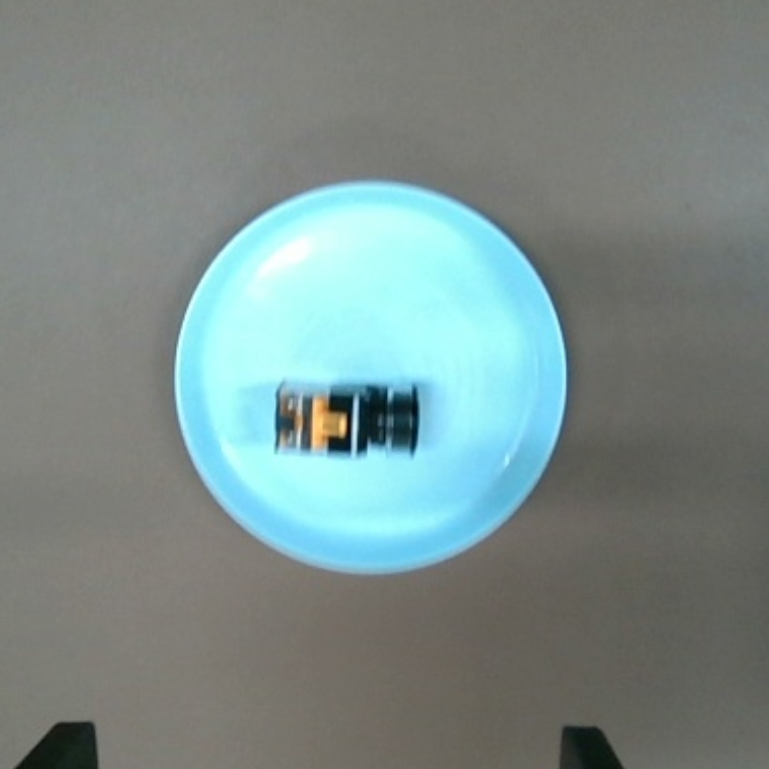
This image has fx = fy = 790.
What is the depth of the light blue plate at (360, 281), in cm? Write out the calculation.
True span ≈ 18.8 cm
Edge pixels: (370, 183), (370, 571)
Span in pixels = 571 − 183 = 388 px
Depth = focal length × true span / span in pixels = 790 × 18.8 / 388 = 38.3 cm
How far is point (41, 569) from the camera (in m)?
0.420
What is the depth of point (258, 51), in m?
0.350
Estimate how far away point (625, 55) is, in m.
0.351
